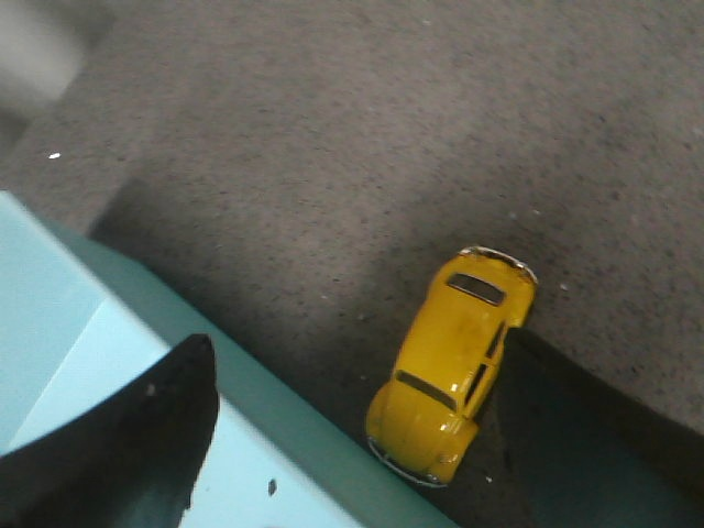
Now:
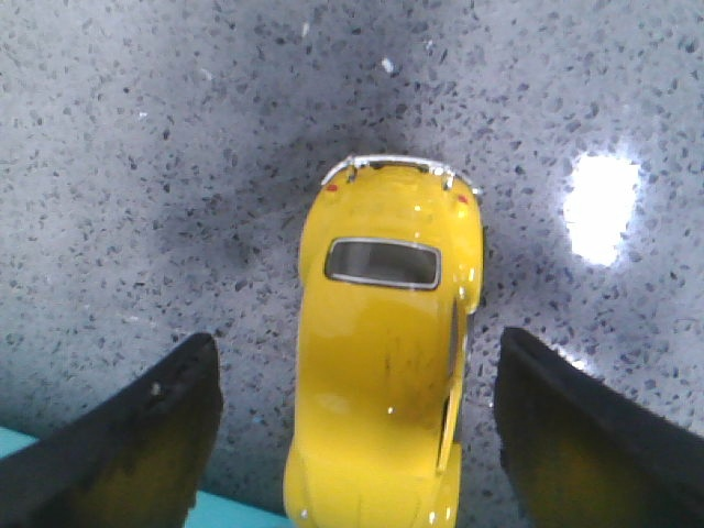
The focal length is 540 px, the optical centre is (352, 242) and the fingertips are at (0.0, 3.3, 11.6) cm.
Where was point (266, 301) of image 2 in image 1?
[399, 311]
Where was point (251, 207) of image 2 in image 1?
[413, 259]
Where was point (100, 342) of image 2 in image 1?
[300, 303]
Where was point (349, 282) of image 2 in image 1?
[455, 288]
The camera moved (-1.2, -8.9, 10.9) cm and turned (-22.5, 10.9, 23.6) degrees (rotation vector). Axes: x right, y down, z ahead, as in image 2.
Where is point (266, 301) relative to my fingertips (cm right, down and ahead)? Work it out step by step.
Same point in image 1: (399, 311)
Lens distortion: small
Corrected for the turn = (399, 311) rotated by (22.5, -10.9, -23.6) degrees = (277, 97)
Disparity in y = 97 - 301 = -204 px
Pixels from centre = 97 - 242 = -145 px
Depth = (focal length * move down - pixels from centre * move ahead) / disparity = (540 * (-8.9) - (-145) * 10.9) / (-204) = (-4806 - (-1580.5)) / (-204) = -3225.5 / (-204) = 15.8 cm
Right of the camera = (x - centre x) * depth / focal length = (266 - 352) * 15.8 / 540 = -2.5 cm
Down from the camera = (y - centre y) * depth / focal length = (301 - 242) * 15.8 / 540 = 1.7 cm
From the fingertips = (right, down, depth) - fingertips = (-2.5, 1.7, 15.8) - (0.0, 3.3, 11.6) = (-2.5, -1.6, 4.2) cm
Between the fingers? no
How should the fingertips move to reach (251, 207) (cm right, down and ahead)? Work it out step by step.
Same point in image 1: (413, 259)
Lens distortion: small
Corrected for the turn = (413, 259) rotated by (22.5, -10.9, -23.6) degrees = (268, 37)
Disparity in y = 37 - 207 = -170 px
Pixels from centre = 37 - 242 = -205 px
Depth = (focal length * move down - pixels from centre * move ahead) / disparity = (540 * (-8.9) - (-205) * 10.9) / (-170) = (-4806 - (-2234.5)) / (-170) = -2571.5 / (-170) = 15.1 cm
Right of the camera = (x - centre x) * depth / focal length = (251 - 352) * 15.1 / 540 = -2.8 cm
Down from the camera = (y - centre y) * depth / focal length = (207 - 242) * 15.1 / 540 = -1.0 cm
From the fingertips = (right, down, depth) - fingertips = (-2.8, -1.0, 15.1) - (0.0, 3.3, 11.6) = (-2.8, -4.3, 3.5) cm
Between the fingers? no
